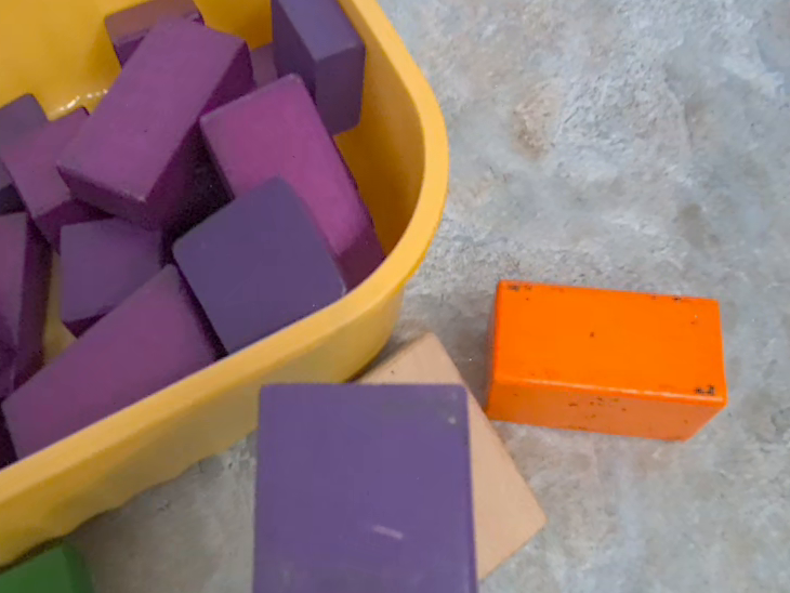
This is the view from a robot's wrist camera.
In this image, the depth of the orange block is roughly 18.9 centimeters.
The real-world length of the orange block comes to approximately 5.9 centimeters.
In reality, the orange block is 3.6 centimeters wide.
